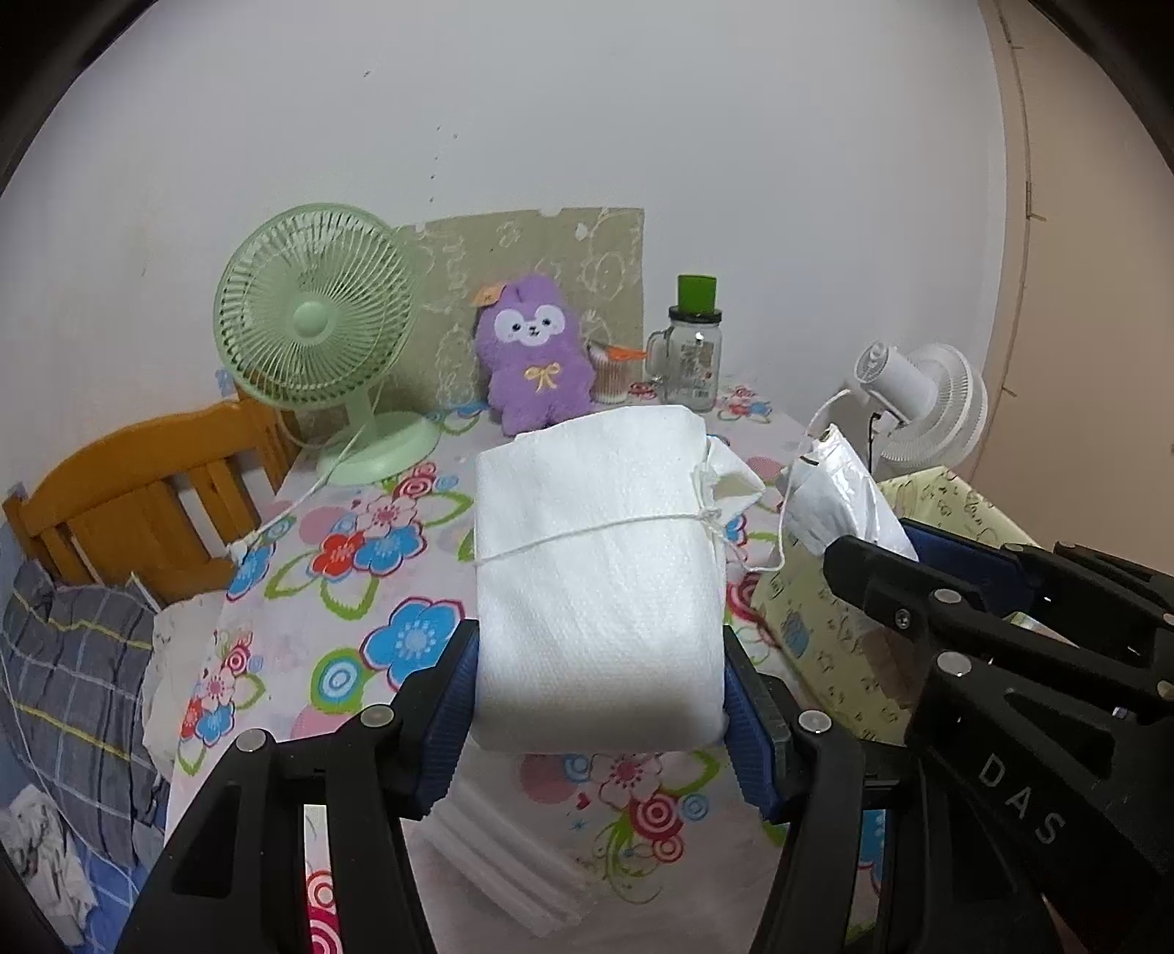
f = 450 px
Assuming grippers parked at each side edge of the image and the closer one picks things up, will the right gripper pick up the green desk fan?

no

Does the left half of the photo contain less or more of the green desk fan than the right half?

more

